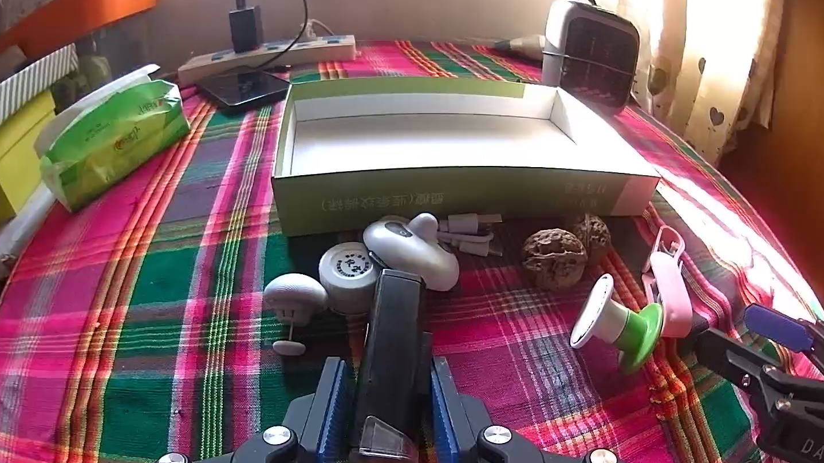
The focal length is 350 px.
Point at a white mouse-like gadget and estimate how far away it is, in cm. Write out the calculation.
Pixel: (402, 244)
Endpoints: (374, 222), (458, 265)
Apparent span = sqrt((458 - 374)^2 + (265 - 222)^2) = 94 px
Physical span ≈ 3.9 cm
Distance = focal length * physical span / apparent span = 350 * 3.9 / 94 = 14.5 cm
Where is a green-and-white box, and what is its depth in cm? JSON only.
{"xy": [364, 148], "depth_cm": 23.4}
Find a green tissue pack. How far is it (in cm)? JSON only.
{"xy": [142, 119], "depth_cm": 21.5}
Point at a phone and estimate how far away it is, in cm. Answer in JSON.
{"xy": [237, 91], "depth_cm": 30.8}
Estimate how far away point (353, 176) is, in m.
0.153
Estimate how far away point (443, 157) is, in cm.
23.1
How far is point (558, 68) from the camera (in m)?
0.305
